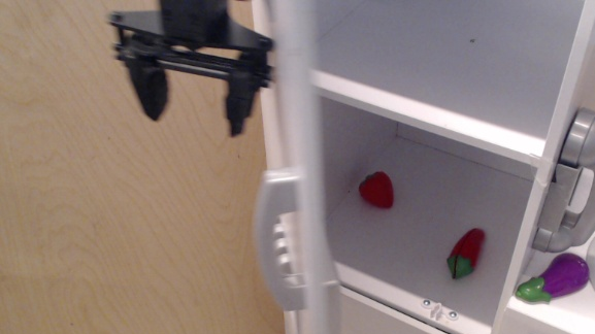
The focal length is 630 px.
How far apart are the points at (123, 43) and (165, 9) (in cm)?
5.1
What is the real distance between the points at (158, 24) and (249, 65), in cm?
6.1
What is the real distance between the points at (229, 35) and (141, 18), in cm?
5.7
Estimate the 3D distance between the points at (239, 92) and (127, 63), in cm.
7.3
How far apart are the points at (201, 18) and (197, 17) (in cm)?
0.2
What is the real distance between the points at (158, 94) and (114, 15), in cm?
5.5
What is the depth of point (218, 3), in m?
0.377
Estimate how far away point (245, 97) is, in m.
0.391
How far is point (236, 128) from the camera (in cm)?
41.3
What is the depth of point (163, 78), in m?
0.423
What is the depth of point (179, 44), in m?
0.374
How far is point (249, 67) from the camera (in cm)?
38.4
